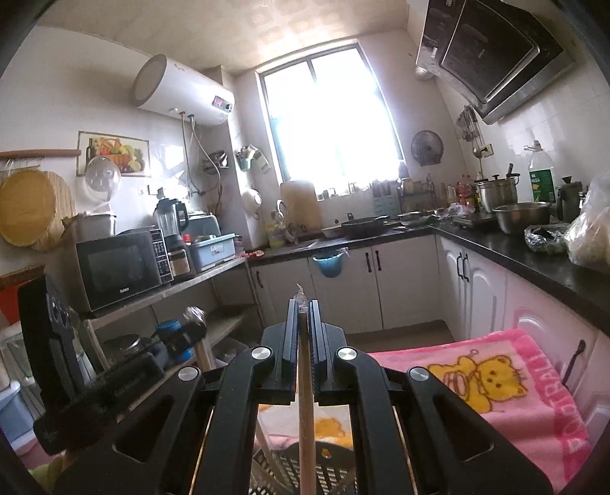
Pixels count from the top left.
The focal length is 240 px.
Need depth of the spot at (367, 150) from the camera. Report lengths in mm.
roughly 1870 mm

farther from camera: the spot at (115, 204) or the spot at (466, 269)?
the spot at (115, 204)

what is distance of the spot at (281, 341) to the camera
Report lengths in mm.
roughly 90 mm

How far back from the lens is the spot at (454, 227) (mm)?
roughly 992 mm

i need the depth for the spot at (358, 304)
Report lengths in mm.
roughly 1469 mm

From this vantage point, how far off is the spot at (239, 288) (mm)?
roughly 1679 mm

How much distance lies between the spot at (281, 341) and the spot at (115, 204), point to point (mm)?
roughly 1464 mm

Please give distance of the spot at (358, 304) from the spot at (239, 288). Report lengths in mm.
roughly 864 mm

